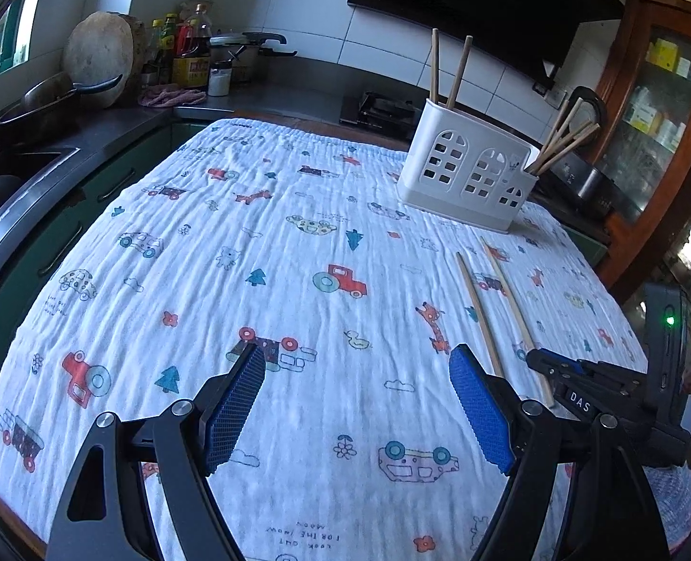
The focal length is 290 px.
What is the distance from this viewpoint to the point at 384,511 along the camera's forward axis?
12.9 cm

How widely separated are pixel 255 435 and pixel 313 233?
7.79 inches

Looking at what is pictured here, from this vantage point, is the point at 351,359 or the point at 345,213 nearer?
the point at 351,359

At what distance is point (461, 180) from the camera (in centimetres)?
35.5

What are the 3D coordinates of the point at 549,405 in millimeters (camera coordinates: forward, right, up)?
(196, 178, -113)

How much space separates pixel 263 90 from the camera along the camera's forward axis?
2.602 ft

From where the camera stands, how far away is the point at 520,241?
41.6cm

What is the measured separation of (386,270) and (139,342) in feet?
0.722

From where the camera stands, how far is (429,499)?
13.7cm

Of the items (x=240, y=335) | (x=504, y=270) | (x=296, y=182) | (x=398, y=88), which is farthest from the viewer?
(x=398, y=88)

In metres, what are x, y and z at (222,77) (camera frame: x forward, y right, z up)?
(0.634, -0.356, 0.569)

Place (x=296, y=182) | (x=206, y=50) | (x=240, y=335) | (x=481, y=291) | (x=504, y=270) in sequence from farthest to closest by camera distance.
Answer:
(x=206, y=50) → (x=296, y=182) → (x=504, y=270) → (x=481, y=291) → (x=240, y=335)

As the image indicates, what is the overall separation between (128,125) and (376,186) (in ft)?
1.823

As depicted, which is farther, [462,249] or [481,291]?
[462,249]

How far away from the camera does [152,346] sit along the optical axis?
0.162 meters

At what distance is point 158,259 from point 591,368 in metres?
0.390

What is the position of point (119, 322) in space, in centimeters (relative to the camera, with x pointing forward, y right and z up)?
(16.3, -16.2, -3.1)

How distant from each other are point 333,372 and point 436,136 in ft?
0.977

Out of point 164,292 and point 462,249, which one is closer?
point 164,292

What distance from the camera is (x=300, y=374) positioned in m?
0.183

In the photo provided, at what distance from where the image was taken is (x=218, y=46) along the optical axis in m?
0.665

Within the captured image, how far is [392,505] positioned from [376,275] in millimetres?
192

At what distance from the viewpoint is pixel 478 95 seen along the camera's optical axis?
97.2 cm
